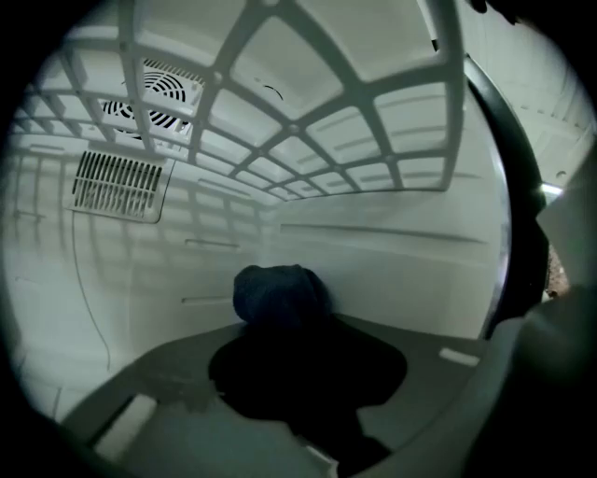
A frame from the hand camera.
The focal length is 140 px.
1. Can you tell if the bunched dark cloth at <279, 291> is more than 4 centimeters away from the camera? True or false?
true
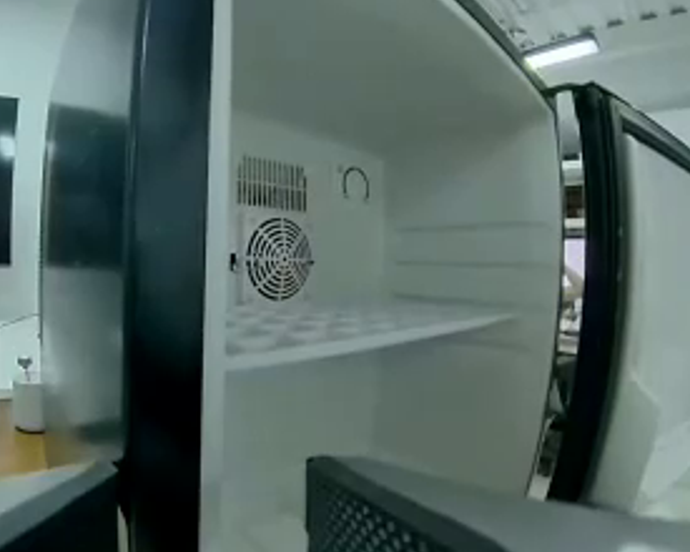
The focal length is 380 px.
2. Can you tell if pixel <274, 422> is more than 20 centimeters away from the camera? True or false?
true
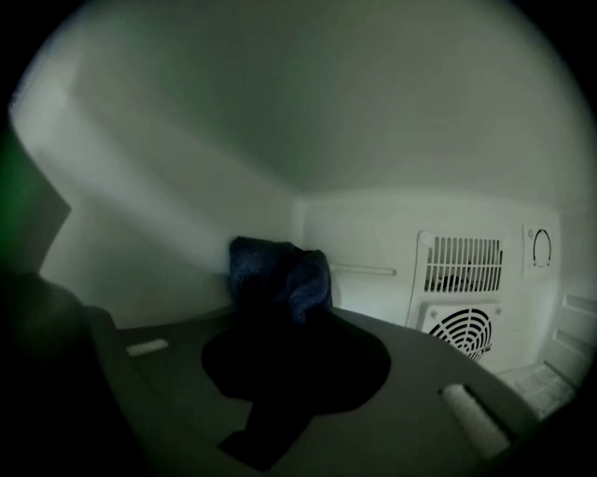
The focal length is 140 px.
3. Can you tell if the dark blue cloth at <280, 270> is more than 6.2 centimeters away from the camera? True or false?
true
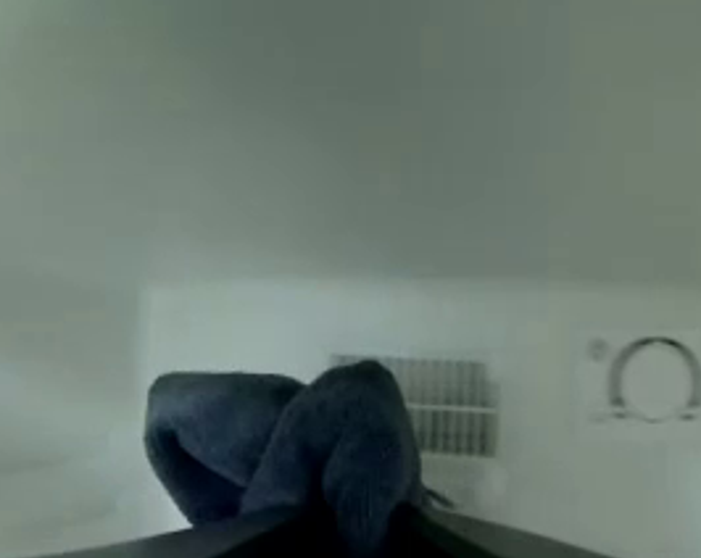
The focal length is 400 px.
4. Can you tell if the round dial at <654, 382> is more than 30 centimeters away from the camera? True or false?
false
